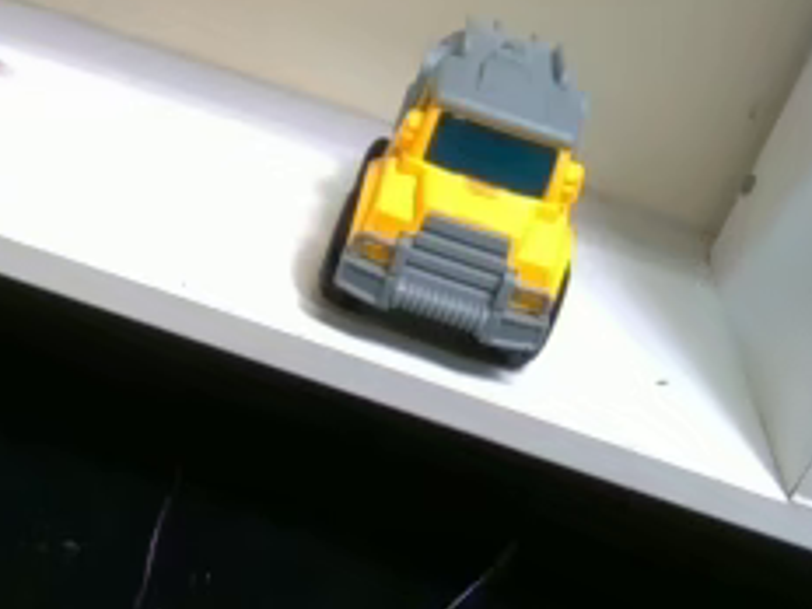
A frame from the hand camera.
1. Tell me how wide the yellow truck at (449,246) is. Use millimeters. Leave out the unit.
54
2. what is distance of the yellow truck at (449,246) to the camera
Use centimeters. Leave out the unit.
28.3
